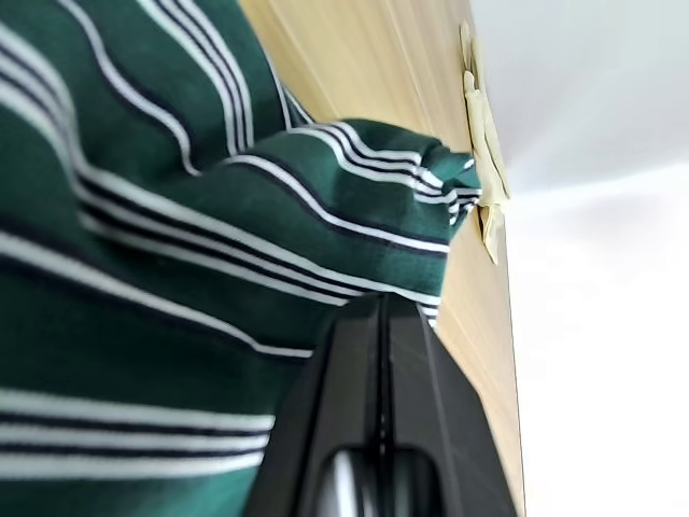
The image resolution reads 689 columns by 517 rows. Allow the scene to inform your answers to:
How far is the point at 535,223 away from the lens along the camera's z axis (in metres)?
0.66

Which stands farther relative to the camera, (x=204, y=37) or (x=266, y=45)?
(x=266, y=45)

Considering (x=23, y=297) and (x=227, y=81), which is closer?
(x=23, y=297)

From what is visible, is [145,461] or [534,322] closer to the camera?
[145,461]

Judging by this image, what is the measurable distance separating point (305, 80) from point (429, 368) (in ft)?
0.43

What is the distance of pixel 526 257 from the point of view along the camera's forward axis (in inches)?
25.58

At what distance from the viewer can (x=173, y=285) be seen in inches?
3.11

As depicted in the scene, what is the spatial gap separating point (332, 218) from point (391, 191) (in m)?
0.03

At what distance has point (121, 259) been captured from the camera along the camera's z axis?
72mm

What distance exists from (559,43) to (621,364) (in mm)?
540

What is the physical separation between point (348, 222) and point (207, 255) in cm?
5.5

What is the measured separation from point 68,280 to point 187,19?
70mm

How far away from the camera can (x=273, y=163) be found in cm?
9.8

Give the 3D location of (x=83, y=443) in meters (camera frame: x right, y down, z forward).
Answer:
(-0.051, 0.033, 0.063)

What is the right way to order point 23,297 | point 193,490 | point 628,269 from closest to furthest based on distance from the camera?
point 23,297, point 193,490, point 628,269

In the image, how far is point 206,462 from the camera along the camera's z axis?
0.263 ft

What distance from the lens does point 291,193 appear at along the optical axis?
0.333ft

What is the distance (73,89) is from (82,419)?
6.6 centimetres

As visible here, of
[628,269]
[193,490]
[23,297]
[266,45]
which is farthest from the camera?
[628,269]

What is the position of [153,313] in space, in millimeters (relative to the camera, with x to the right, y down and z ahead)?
(-44, 9, 73)

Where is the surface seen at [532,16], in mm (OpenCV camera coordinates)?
(297, -416, 521)

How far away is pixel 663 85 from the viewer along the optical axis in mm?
559

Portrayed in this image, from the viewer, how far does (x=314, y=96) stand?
14.4 centimetres
